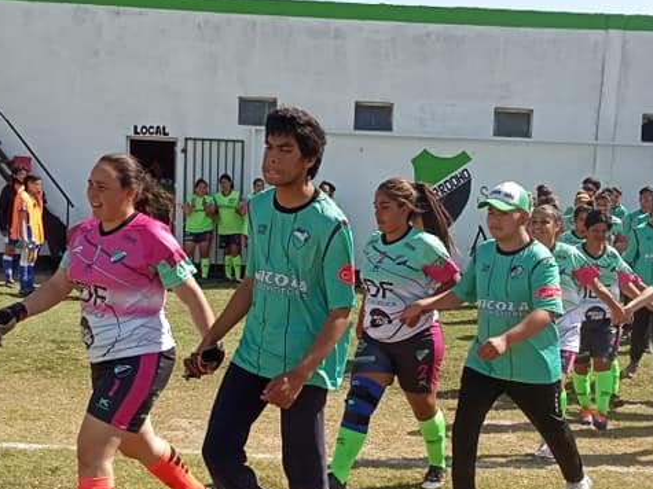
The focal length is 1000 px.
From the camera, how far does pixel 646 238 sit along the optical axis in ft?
35.2

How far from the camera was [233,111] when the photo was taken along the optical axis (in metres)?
20.0

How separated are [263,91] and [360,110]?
2.00m

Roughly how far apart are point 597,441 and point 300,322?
475cm

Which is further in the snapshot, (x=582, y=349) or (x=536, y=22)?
(x=536, y=22)

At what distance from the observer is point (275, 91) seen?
20.1 m

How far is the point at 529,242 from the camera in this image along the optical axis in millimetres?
5682

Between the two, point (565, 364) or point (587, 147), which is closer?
point (565, 364)

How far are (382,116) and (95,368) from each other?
16287 millimetres

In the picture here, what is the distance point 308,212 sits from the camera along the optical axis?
4233mm

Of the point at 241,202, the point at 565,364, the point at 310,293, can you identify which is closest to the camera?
the point at 310,293

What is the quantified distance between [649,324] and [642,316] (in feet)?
0.96

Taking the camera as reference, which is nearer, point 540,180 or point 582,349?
point 582,349

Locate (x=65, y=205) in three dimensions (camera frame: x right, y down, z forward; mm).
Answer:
(-5136, -753, 19835)

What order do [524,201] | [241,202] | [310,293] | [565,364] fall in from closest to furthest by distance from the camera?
[310,293] → [524,201] → [565,364] → [241,202]

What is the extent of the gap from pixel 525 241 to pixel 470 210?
14.6 metres

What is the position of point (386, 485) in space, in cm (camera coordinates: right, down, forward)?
(39, 157, 637)

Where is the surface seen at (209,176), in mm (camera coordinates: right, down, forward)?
(-2319, -1332, 20050)

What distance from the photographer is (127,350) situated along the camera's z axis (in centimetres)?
453

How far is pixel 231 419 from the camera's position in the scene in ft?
14.1

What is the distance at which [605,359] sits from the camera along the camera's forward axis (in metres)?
8.70

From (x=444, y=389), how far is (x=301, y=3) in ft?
38.0

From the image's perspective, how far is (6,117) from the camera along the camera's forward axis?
64.8ft
